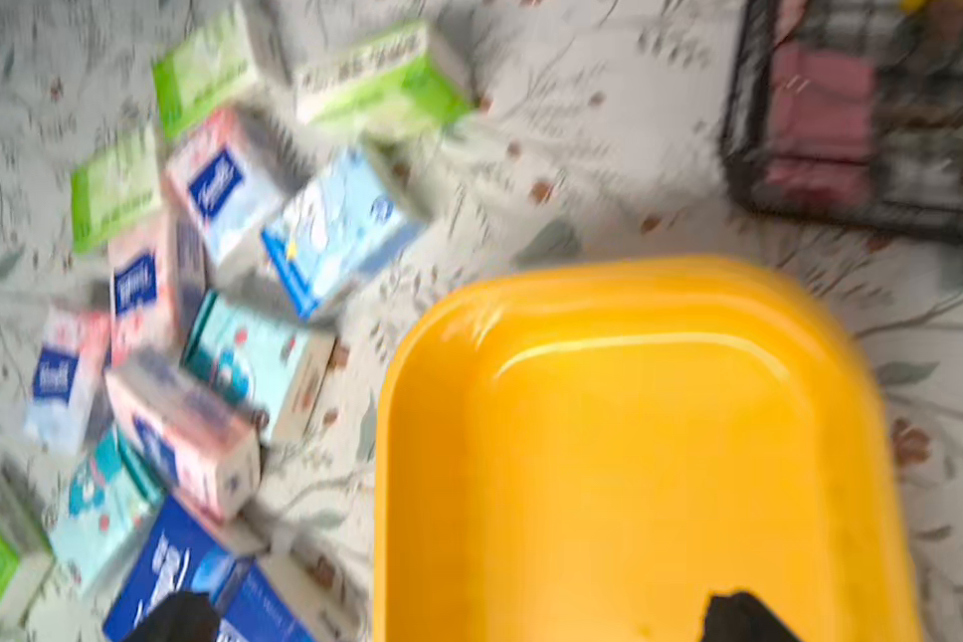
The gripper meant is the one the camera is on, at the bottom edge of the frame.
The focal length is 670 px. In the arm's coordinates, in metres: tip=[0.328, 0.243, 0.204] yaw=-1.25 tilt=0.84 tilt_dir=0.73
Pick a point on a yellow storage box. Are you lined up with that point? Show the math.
Yellow storage box: pixel (635, 466)
Where the gripper would land if lowered vertically: (668, 521)
Offset right in the picture ≈ -0.011 m
Offset up in the picture ≈ 0.020 m
Picture right, in the arm's axes = (cos(yaw), sin(yaw)) = (cos(-1.25), sin(-1.25)) = (0.315, -0.949)
Picture up, in the arm's axes = (-sin(yaw), cos(yaw)) = (0.949, 0.315)
Move = offset right · picture right + offset up · picture up = -0.011 · (0.315, -0.949) + 0.020 · (0.949, 0.315) = (0.016, 0.017) m
Goal = tip + move = (0.328, 0.243) + (0.016, 0.017) = (0.344, 0.260) m
Length of the move = √(0.016² + 0.017²) = 0.023 m
Lined up (within 0.02 m)? 0.023 ≥ 0.02, so no
